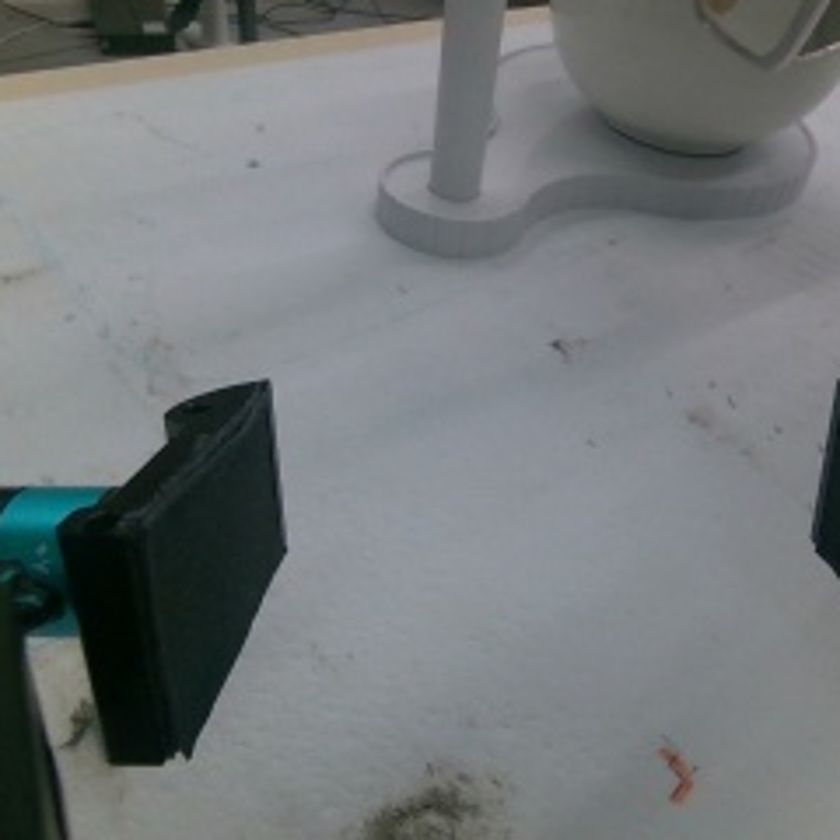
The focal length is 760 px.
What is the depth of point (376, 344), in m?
0.243
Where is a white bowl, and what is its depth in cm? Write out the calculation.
Pixel: (687, 92)
Edges: (572, 77), (838, 77)
Span in pixels = 838 - 572 = 266 px
Real span ~ 11.0 cm
Depth = focal length * real span / span in pixels = 760 * 11.0 / 266 = 31.4 cm
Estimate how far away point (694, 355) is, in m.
0.263
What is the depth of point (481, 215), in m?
0.284
